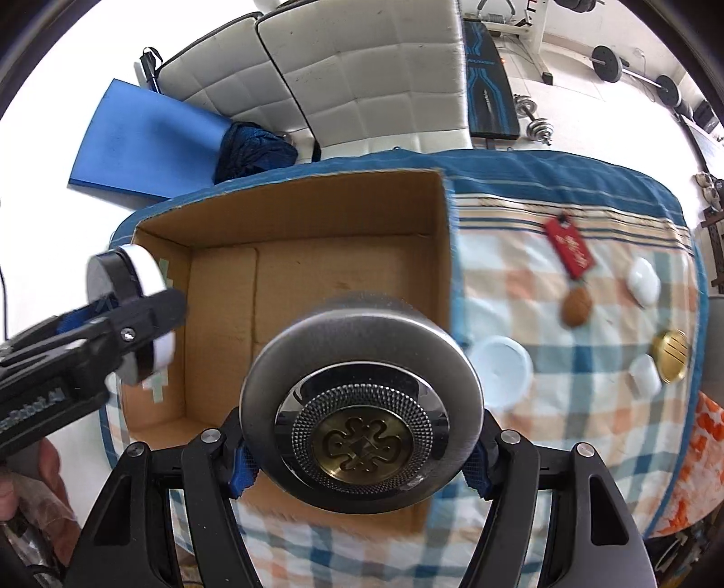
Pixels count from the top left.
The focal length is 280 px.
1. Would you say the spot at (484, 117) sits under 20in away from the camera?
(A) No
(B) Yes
(A) No
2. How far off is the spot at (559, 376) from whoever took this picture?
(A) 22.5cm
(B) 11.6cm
(A) 22.5cm
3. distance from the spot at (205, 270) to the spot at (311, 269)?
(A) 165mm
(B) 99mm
(A) 165mm
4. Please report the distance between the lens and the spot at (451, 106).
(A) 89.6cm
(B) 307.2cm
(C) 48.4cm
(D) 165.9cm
(C) 48.4cm
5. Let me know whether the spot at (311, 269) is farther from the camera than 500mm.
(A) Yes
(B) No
(B) No
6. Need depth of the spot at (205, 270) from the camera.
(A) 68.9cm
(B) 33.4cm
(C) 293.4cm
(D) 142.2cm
(B) 33.4cm
